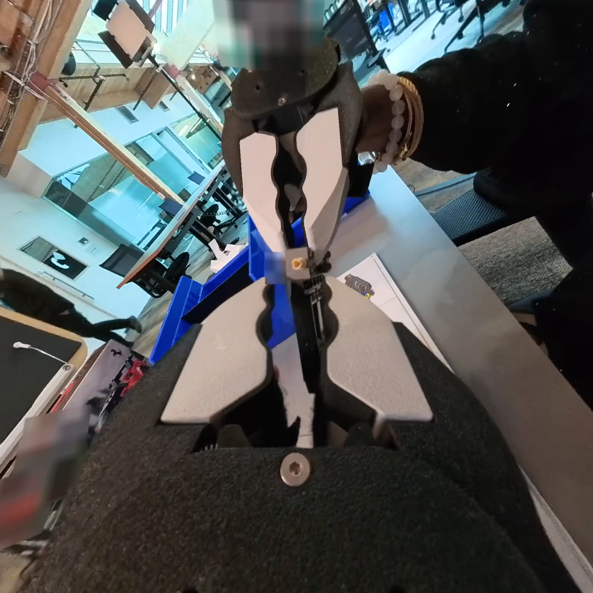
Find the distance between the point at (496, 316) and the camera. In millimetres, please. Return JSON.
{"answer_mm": 200}
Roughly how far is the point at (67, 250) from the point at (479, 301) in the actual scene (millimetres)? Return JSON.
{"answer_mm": 6064}
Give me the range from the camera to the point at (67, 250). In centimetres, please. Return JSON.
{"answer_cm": 445.2}
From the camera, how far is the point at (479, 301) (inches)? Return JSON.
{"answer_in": 8.5}
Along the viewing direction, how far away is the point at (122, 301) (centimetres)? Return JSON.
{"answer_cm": 474.0}
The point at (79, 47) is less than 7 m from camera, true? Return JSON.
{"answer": true}
